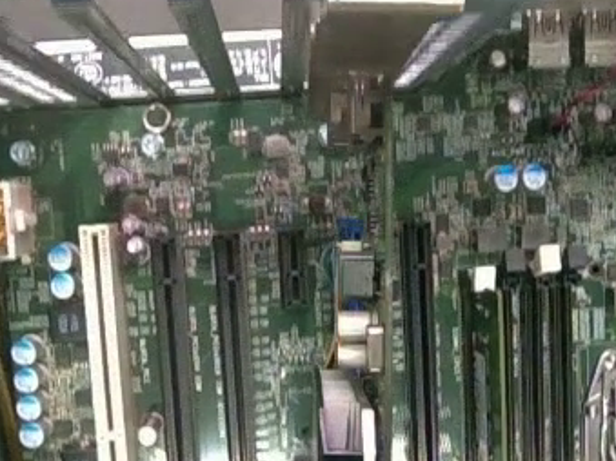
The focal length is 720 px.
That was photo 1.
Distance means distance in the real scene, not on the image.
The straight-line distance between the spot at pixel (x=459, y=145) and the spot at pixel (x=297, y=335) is 0.083m.
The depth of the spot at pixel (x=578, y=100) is 0.238m.
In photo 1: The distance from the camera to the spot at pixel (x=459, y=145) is 0.239m.
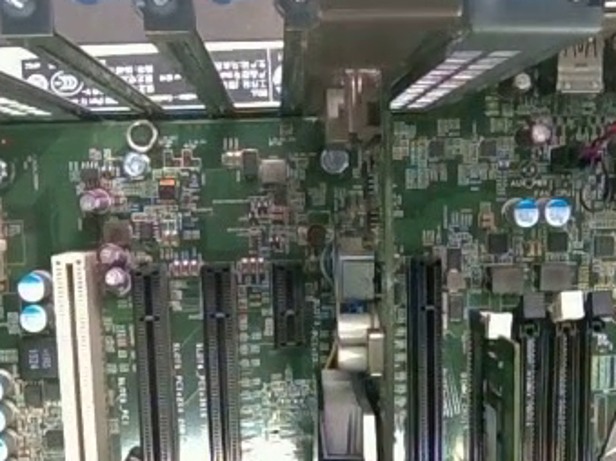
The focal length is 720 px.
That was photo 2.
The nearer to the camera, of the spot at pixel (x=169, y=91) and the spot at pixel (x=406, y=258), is the spot at pixel (x=169, y=91).
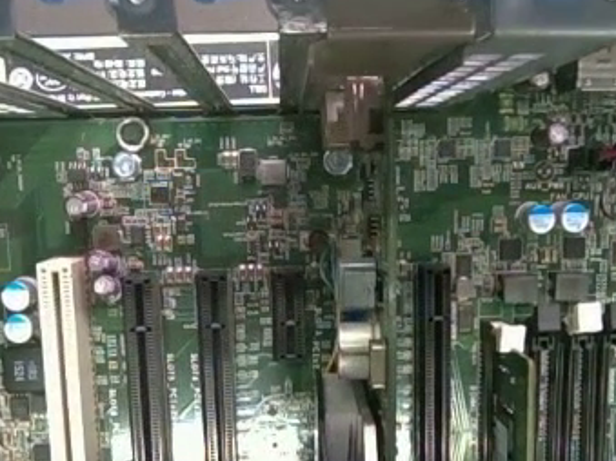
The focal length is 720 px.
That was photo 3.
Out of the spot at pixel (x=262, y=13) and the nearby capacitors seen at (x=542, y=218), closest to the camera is the spot at pixel (x=262, y=13).
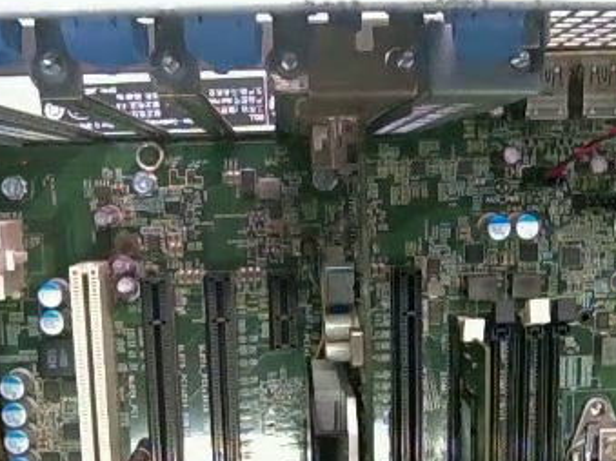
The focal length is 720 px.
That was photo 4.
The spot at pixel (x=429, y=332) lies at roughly 0.239m from the camera.
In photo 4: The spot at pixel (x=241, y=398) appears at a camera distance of 0.239m.
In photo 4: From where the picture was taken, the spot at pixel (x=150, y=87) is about 0.134m away.
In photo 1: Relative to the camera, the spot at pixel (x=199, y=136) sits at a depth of 0.237m.
